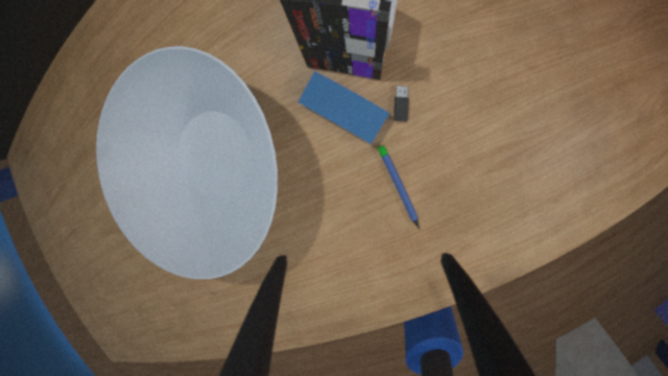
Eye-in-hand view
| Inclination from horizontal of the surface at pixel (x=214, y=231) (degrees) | 53 |
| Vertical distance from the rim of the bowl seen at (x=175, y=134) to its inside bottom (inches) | 3.8 |
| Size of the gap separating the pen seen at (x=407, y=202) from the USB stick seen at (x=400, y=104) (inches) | 1.2 |
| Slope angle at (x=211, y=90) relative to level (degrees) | 53 |
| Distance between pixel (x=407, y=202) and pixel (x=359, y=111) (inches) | 4.6 |
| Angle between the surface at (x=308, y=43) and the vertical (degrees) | 19 |
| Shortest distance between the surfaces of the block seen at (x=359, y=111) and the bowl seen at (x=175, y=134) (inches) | 2.0 |
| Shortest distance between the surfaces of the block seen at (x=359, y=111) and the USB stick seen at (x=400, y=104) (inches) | 0.2 |
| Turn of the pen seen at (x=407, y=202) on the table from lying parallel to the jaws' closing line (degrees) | 62 |
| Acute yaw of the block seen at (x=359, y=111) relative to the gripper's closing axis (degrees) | 29 |
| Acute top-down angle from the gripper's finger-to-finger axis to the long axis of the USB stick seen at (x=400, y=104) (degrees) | 88 |
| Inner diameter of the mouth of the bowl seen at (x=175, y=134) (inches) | 9.8 |
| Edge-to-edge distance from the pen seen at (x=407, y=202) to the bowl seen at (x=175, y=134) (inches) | 4.7 |
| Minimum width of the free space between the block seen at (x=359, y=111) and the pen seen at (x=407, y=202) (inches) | 0.4 |
